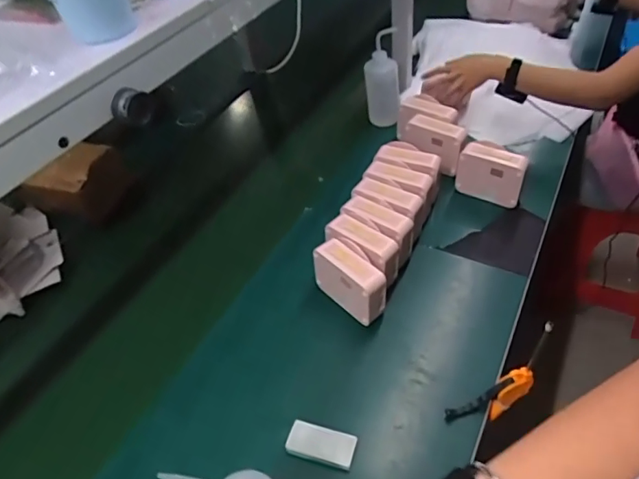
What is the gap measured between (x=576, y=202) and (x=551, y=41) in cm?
45.9

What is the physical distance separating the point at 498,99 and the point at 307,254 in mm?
558

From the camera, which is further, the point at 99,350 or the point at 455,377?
the point at 99,350

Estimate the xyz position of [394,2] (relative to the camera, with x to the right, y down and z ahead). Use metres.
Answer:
(0.165, -0.521, 1.096)

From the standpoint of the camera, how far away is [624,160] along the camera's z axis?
1.111 metres

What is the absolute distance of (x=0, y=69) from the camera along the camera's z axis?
46.8 centimetres

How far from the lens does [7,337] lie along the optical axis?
0.909 m

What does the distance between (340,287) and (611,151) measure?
78.9cm

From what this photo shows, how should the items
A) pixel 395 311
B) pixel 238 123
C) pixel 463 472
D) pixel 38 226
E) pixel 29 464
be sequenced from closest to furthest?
pixel 463 472
pixel 395 311
pixel 29 464
pixel 38 226
pixel 238 123

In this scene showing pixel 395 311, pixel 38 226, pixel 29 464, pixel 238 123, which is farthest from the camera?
pixel 238 123

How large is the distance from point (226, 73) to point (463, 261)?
76.5 centimetres

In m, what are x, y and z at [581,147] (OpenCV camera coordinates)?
(0.647, -0.226, 1.195)

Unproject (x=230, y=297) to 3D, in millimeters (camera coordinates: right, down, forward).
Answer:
(-169, 112, 989)

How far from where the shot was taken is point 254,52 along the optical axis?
133.3 centimetres

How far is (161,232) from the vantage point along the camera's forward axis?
96.7cm

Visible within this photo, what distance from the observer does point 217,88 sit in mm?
1281

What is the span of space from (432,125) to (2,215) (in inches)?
34.31

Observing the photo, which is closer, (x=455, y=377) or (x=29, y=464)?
(x=455, y=377)

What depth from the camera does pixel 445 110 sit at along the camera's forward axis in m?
1.004

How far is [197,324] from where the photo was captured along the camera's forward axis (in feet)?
3.268

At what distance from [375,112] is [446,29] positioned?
0.527 m

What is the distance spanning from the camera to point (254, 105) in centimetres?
130.2

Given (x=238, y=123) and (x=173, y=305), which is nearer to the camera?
(x=173, y=305)
